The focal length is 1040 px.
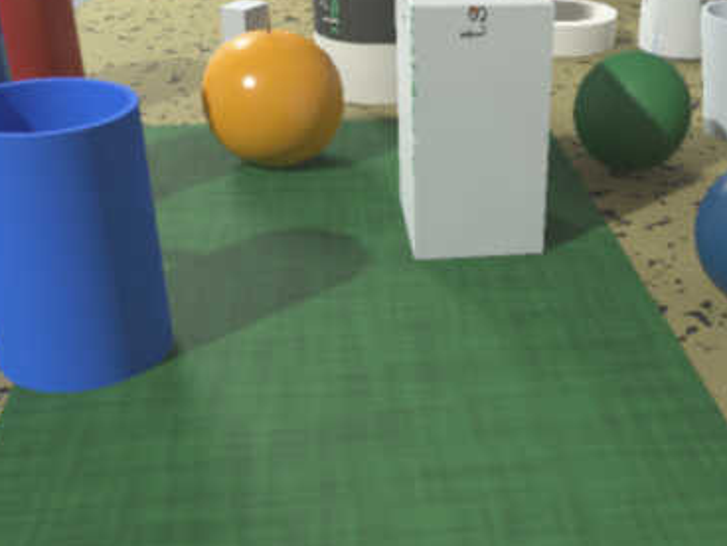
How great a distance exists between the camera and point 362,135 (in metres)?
0.655

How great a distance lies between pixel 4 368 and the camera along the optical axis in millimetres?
415

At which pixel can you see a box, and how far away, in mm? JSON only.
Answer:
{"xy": [473, 109], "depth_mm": 463}

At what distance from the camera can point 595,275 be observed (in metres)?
0.476

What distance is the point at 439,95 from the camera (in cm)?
46.0

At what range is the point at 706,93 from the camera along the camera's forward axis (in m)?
0.637

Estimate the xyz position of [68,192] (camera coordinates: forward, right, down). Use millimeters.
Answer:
(373, -100, -27)

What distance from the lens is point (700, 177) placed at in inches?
23.00

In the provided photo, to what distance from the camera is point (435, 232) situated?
1.606 feet

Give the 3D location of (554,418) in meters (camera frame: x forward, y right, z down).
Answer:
(0.375, 0.070, 0.053)

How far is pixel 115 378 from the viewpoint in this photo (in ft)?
1.343
